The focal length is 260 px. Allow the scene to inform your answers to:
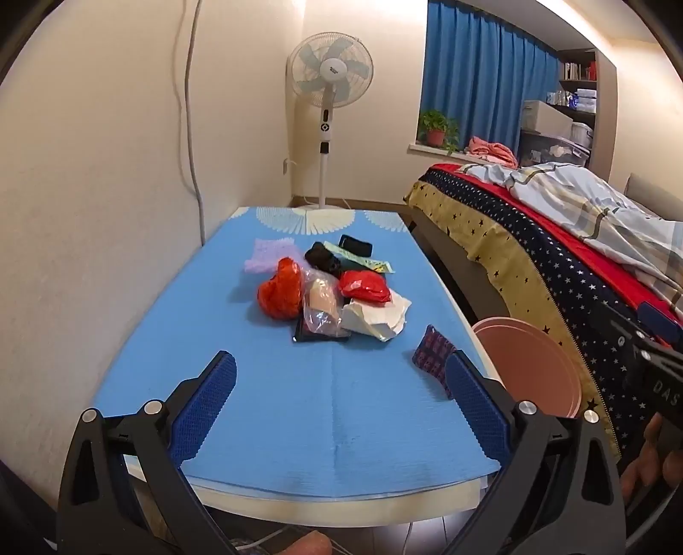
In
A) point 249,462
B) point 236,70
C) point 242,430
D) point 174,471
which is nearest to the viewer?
point 174,471

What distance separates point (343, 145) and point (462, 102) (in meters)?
1.36

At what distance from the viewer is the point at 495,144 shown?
1.55 metres

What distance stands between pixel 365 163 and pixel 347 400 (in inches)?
62.30

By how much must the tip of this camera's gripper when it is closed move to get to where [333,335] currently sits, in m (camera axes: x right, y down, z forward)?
(-0.011, 0.034, 0.187)

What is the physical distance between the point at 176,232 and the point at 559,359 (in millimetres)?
735

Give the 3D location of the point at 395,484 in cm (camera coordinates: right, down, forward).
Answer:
(4.6, 17.7, 17.2)

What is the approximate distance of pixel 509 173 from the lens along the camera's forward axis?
0.76 metres

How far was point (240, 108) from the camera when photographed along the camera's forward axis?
1.840 feet

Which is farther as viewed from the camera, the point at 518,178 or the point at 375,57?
the point at 375,57

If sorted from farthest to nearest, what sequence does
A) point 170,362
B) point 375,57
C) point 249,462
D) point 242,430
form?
point 375,57, point 170,362, point 242,430, point 249,462

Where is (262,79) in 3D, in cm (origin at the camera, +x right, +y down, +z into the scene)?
(-27.0, -67.9, 67.5)

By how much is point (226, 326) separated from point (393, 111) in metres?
1.60

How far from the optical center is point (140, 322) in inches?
11.42

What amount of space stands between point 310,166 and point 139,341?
1.53 meters

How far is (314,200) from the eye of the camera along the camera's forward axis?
166.3cm

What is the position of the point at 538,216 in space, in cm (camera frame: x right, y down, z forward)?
(48.1, -15.3, 50.0)

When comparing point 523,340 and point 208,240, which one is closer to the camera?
point 523,340

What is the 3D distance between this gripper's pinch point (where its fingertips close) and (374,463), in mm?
145

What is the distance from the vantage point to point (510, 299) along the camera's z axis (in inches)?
21.03

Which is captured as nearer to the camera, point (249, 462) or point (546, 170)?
point (249, 462)

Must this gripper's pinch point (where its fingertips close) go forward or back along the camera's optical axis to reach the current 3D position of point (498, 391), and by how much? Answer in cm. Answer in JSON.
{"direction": "back", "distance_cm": 5.9}

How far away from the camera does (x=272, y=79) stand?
779 mm

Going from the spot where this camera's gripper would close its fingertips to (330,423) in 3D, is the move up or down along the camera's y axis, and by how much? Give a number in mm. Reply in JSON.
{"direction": "down", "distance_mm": 103}

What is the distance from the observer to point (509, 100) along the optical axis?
5.597 ft

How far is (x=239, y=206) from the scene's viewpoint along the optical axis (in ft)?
2.32

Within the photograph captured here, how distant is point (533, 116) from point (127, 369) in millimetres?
2917
